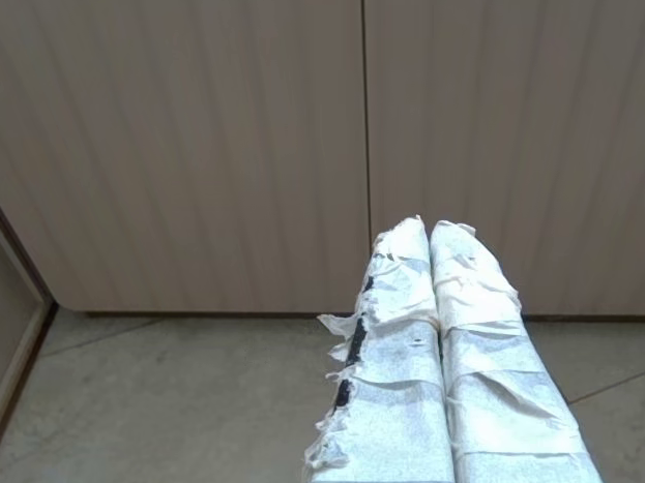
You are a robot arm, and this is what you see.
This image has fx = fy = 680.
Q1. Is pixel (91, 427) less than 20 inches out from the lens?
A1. No.

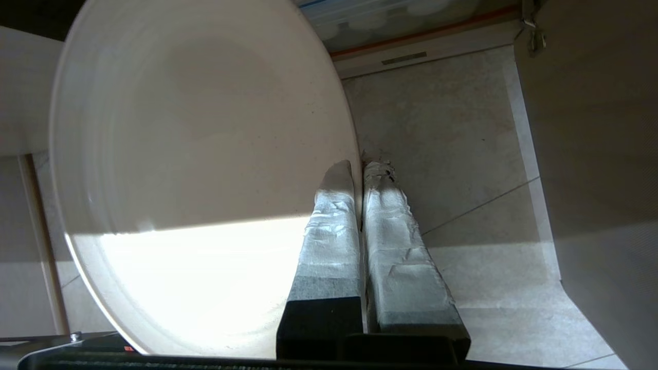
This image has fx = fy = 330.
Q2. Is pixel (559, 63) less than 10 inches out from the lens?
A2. No.

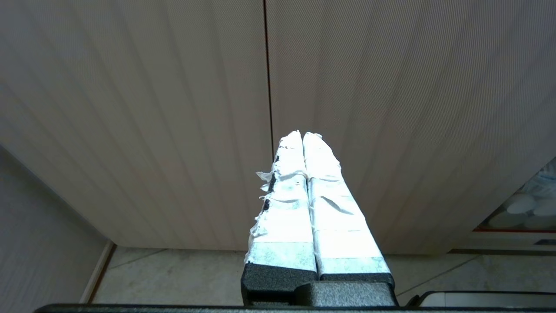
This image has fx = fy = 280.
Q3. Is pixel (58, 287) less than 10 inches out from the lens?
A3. No.

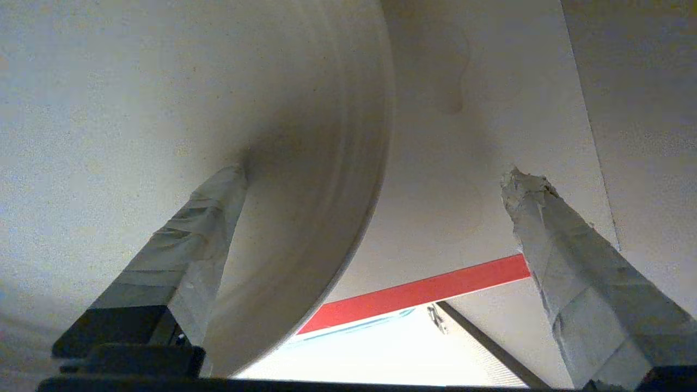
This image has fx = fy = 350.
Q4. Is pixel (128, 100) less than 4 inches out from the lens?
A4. No.

